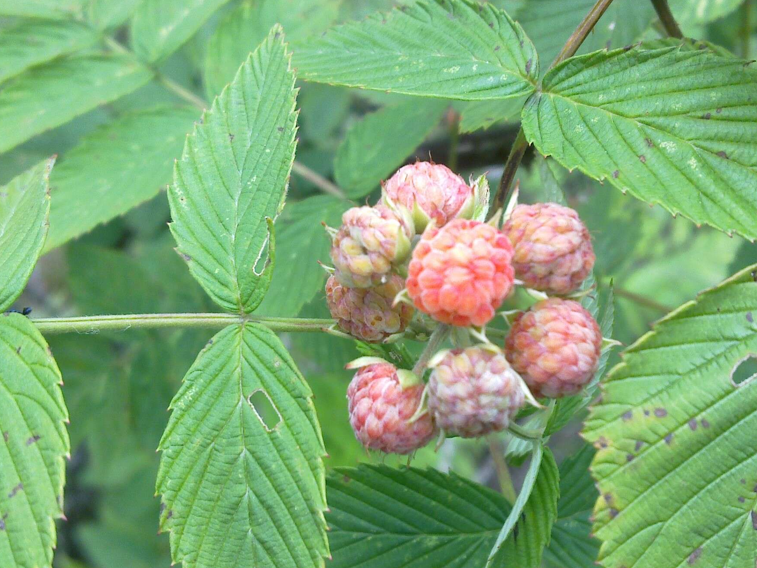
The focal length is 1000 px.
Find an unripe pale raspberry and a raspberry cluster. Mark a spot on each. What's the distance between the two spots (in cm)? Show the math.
Unripe pale raspberry: at (461, 272), depth ≈ 10.8 cm
Raspberry cluster: at (460, 302), depth ≈ 10.8 cm
Difference across the image ≈ 0.3 cm
Depth difference = 10.8 - 10.8 = 0.0 cm
Total distance = √(difference across the image² + depth difference²) = √(0.3² + 0.0²) = 0.3 cm
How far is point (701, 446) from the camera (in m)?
0.113
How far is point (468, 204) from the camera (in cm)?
12.0
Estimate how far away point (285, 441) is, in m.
0.116
